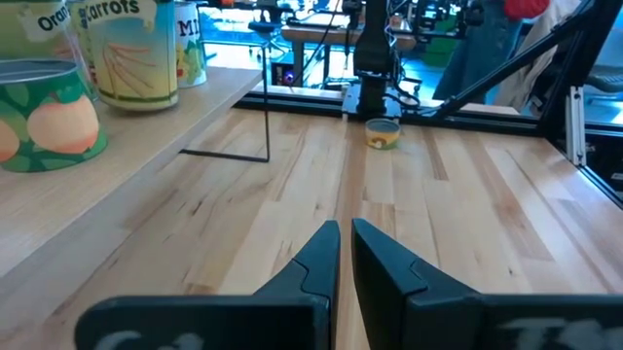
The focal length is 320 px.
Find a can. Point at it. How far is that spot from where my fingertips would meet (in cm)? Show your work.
Where the fingertips would meet: pixel (343, 233), depth ≈ 11.0 cm
Can: pixel (53, 136), depth ≈ 18.7 cm
Ahead = object depth - fingertip depth = 18.7 - 11.0 = 7.7 cm
Right of the fingertips ≈ -16.7 cm
Down from the fingertips ≈ -4.4 cm
Distance = sqrt(ahead^2 + right^2 + down^2) = sqrt(7.7^2 + (-16.7)^2 + (-4.4)^2) = 18.9 cm
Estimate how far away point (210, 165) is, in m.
0.502
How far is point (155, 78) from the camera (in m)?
0.275
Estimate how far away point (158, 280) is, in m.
0.313
